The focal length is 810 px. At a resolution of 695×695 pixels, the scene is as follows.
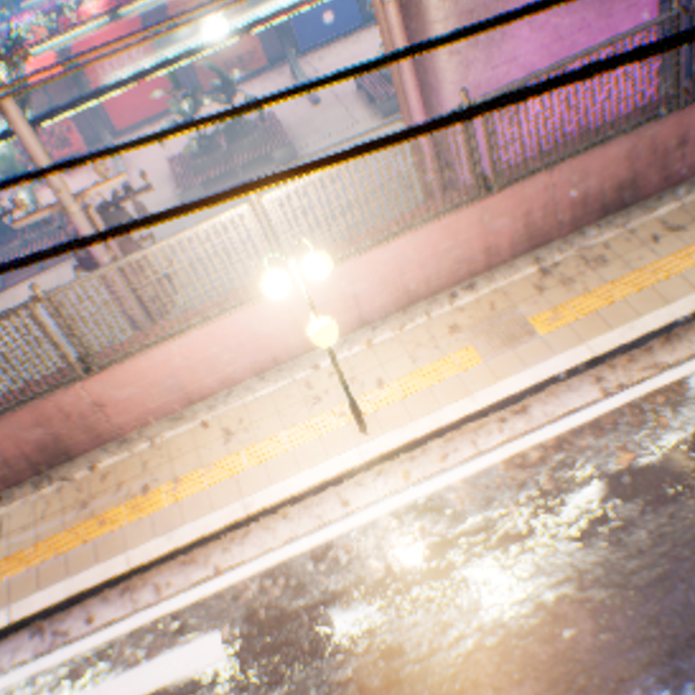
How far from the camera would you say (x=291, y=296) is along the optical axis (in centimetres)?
955

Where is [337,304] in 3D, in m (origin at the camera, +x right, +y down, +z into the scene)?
(-0.13, -0.48, 9.82)

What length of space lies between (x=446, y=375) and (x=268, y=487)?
7.74 ft

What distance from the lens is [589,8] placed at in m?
10.5

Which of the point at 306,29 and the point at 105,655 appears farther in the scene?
the point at 306,29

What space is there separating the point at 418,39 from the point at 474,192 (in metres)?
2.50

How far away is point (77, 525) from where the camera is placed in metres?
9.19

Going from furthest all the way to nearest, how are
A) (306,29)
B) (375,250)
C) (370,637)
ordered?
(306,29) → (375,250) → (370,637)

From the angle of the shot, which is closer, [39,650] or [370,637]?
[370,637]

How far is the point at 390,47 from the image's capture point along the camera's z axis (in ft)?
35.9

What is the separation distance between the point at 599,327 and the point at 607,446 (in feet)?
5.05

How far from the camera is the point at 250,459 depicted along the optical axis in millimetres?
9155

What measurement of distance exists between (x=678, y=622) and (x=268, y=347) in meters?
5.42

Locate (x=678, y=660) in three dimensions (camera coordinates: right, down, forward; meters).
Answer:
(2.70, 2.57, 6.48)

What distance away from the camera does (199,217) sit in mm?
25552

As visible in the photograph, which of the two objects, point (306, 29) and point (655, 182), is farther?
point (306, 29)

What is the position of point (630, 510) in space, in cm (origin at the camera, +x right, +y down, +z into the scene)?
(266, 156, 759)

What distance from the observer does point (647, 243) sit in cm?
984

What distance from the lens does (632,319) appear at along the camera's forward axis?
29.6 feet

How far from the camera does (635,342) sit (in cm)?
889

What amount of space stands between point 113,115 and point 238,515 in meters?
25.5

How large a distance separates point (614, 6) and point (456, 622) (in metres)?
7.87

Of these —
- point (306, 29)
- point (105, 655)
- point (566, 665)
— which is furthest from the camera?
point (306, 29)
